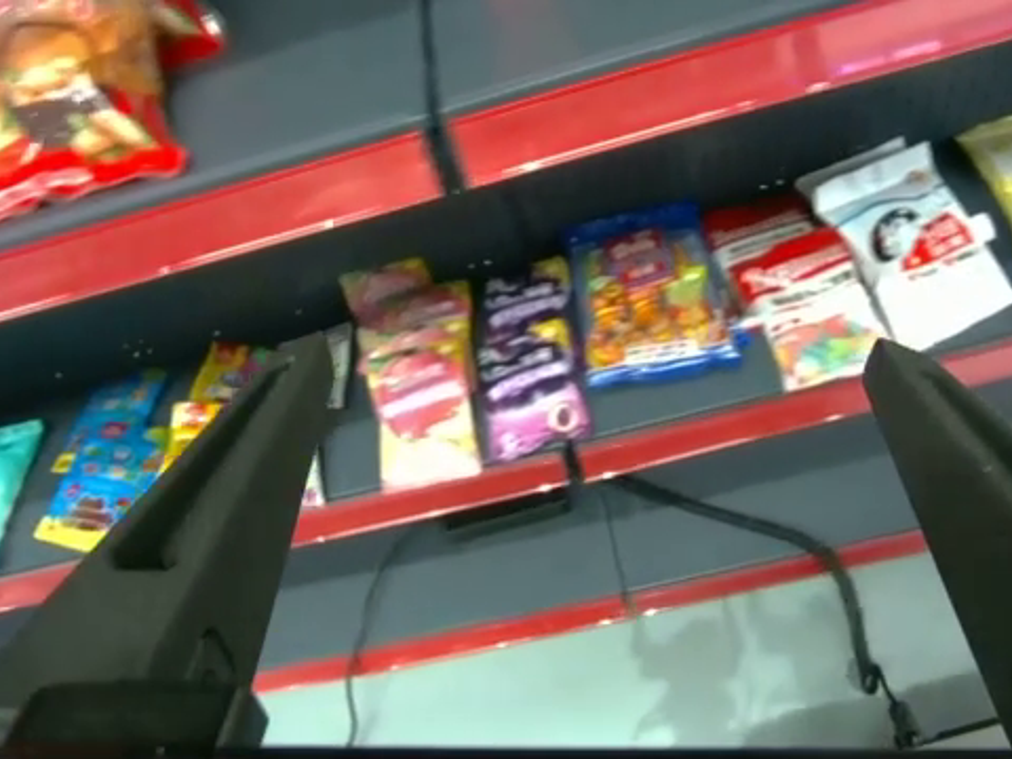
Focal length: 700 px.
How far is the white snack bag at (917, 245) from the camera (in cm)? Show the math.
Physical size ≈ 20.9 cm
Endpoints: (868, 165), (967, 325)
Size in pixels = √((967 − 868)² + (325 − 165)²) = 188 px
Distance = focal length × physical size ÷ size in pixels = 700 × 20.9 ÷ 188 = 77.8 cm
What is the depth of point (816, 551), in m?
1.029
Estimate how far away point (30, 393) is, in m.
0.977
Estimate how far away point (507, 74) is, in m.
0.410
